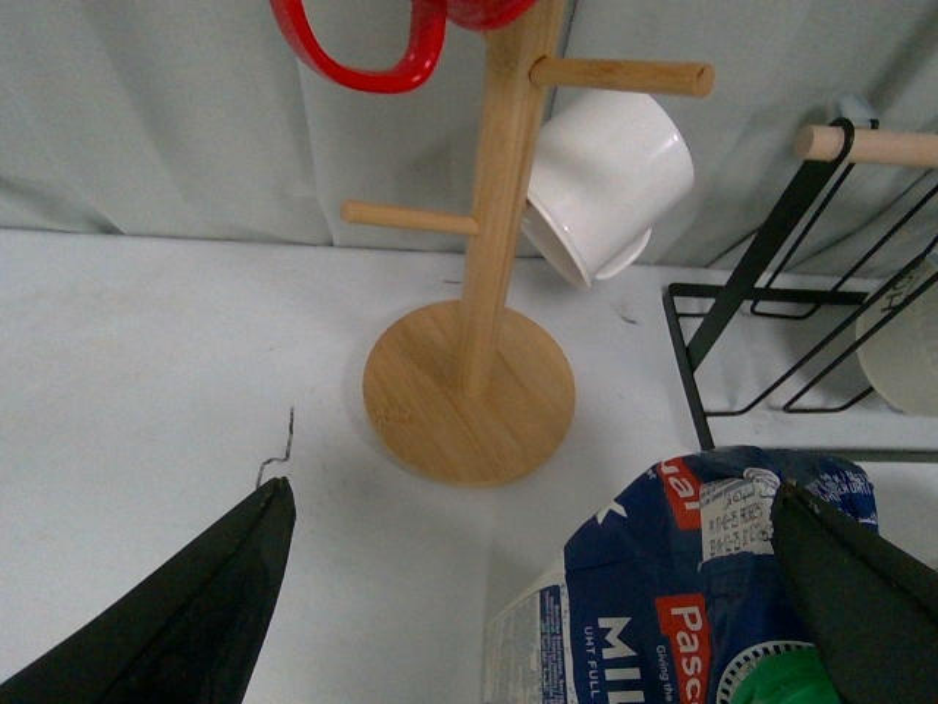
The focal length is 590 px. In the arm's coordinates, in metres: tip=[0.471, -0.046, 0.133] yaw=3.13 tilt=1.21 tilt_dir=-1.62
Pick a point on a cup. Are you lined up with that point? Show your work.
Cup: at (613, 167)
Where the gripper would land if lowered straight down: (437, 699)
Offset right in the picture ~ 0.053 m
Offset up in the picture ~ 0.164 m
Picture right, in the arm's axes = (cos(yaw), sin(yaw)) = (cos(3.13), sin(3.13)) = (-1.000, 0.012)
Picture up, in the arm's axes = (-sin(yaw), cos(yaw)) = (-0.012, -1.000)
Move = offset right * picture right + offset up * picture up = 0.053 * (-1.000, 0.012) + 0.164 * (-0.012, -1.000) = (-0.055, -0.163) m
Target = tip + move = (0.471, -0.046) + (-0.055, -0.163) = (0.416, -0.209) m
Length of the move = sqrt((-0.055)**2 + (-0.163)**2) = 0.172 m
Lined up (within 0.02 m)? 0.172 >= 0.02, so no
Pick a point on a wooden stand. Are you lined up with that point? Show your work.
Wooden stand: at (471, 396)
Where the gripper would land if lowered straight down: (437, 699)
Offset right in the picture ~ 0.011 m
Offset up in the picture ~ 0.151 m
Picture right, in the arm's axes = (cos(yaw), sin(yaw)) = (cos(3.13), sin(3.13)) = (-1.000, 0.012)
Picture up, in the arm's axes = (-sin(yaw), cos(yaw)) = (-0.012, -1.000)
Move = offset right * picture right + offset up * picture up = 0.011 * (-1.000, 0.012) + 0.151 * (-0.012, -1.000) = (-0.013, -0.151) m
Target = tip + move = (0.471, -0.046) + (-0.013, -0.151) = (0.458, -0.197) m
Length of the move = sqrt((-0.013)**2 + (-0.151)**2) = 0.152 m
Lined up (within 0.02 m)? 0.152 >= 0.02, so no
